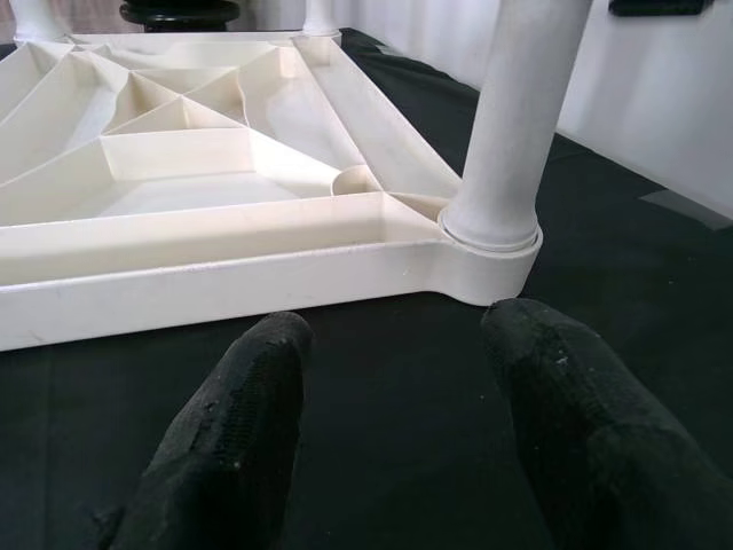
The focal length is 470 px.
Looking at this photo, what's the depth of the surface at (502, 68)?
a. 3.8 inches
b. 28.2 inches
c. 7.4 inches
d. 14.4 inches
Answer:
c
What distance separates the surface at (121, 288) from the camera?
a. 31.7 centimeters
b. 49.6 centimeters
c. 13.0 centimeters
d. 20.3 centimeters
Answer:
d
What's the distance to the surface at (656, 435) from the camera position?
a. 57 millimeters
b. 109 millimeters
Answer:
a
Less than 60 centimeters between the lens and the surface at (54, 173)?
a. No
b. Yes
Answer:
b
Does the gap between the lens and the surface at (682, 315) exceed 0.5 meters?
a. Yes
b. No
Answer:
b
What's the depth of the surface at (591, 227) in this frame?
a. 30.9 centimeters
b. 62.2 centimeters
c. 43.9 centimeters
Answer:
a
